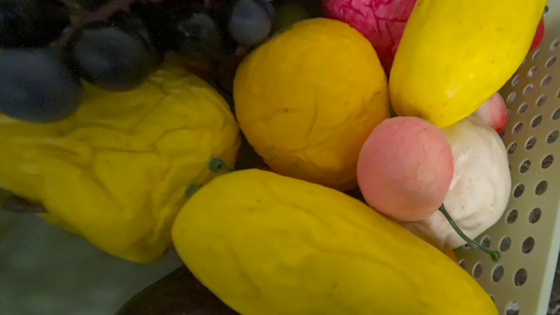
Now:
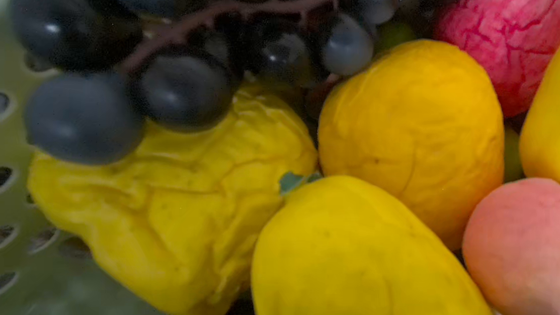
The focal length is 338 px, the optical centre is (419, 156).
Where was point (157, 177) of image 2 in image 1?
[99, 139]
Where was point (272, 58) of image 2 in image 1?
[187, 34]
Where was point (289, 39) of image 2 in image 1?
[198, 18]
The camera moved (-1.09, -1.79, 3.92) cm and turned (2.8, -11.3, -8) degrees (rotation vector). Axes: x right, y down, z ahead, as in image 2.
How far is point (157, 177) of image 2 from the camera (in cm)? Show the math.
Match in image 1: (99, 139)
Lens distortion: small
Corrected for the turn = (99, 139) rotated by (-2.8, 11.3, 8) degrees = (211, 123)
Parallax in x = 211 − 157 = 54 px
Pixels from centre = 211 − 419 = -208 px
Depth = (focal length × move right − pixels from centre × move ahead) / parallax = (338 × (-1.09) − (-208) × 3.92) / 54 = (-368.42 − (-815.36)) / 54 = 446.94 / 54 = 8.3 cm
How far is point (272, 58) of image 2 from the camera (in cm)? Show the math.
Match in image 1: (187, 34)
Lens distortion: small, but non-square pixels can throw off triangulation
Estimated depth ≈ 9.1 cm
